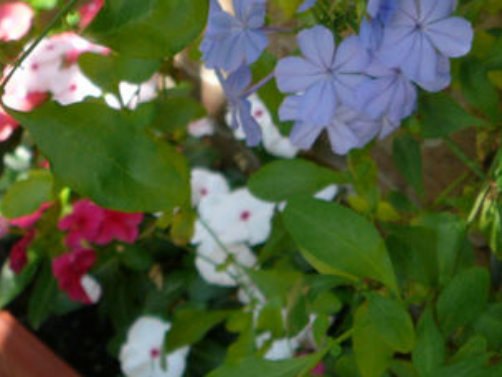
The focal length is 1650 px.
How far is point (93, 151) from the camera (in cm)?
45.4
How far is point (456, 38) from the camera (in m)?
0.518
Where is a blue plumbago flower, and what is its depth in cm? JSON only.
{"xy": [425, 35], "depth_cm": 51.7}
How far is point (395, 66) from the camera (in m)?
0.514
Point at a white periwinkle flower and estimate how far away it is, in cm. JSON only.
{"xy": [151, 354], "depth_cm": 85.9}
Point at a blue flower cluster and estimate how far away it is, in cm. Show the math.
Position in the image: (332, 63)
Edges: (207, 33), (464, 53)
Apparent size = √((464 - 207)² + (53 - 33)²) = 258 px
Actual size ≈ 8.1 cm
Distance = focal length × actual size / apparent size = 1650 × 8.1 / 258 = 51.8 cm
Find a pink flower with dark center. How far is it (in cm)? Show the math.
Position in the image: (98, 225)
Edges: (58, 224), (137, 225)
Apparent size = √((137 - 58)² + (225 - 224)²) = 79 px
Actual size ≈ 4.2 cm
Distance = focal length × actual size / apparent size = 1650 × 4.2 / 79 = 87.7 cm
